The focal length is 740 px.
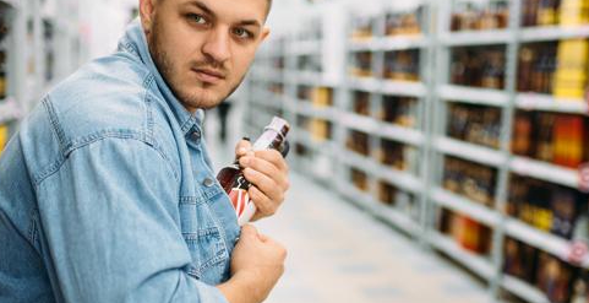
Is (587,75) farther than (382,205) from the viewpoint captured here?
No

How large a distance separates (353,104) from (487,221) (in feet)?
12.2

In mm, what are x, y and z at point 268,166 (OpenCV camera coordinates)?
(-47, 27, 1360)

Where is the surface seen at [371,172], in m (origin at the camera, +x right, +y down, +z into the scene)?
(0.81, 0.22, 7.69)

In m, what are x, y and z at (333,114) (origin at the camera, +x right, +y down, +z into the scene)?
(0.48, -0.45, 9.07)

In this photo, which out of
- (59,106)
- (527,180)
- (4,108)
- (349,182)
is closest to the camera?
(59,106)

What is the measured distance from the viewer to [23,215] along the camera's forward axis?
3.49ft

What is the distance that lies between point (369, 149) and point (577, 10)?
417 centimetres

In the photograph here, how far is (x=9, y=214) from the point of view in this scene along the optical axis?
107 centimetres

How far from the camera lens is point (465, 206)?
215 inches

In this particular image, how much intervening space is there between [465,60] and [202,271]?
510 centimetres

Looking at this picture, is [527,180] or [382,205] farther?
[382,205]

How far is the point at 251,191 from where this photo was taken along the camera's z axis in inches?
53.3

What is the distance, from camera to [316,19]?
33.0 ft

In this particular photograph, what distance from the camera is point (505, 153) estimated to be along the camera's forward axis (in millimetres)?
4892

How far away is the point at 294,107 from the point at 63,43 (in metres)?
5.47

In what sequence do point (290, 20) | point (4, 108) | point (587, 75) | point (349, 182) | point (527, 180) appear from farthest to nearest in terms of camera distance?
point (290, 20), point (349, 182), point (527, 180), point (587, 75), point (4, 108)

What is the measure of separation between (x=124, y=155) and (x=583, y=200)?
3.86 metres

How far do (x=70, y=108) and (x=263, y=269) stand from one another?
1.25ft

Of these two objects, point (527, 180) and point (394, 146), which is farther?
point (394, 146)

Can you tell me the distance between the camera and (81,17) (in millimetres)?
8069

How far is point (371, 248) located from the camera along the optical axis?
6322 mm

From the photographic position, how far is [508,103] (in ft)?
16.0
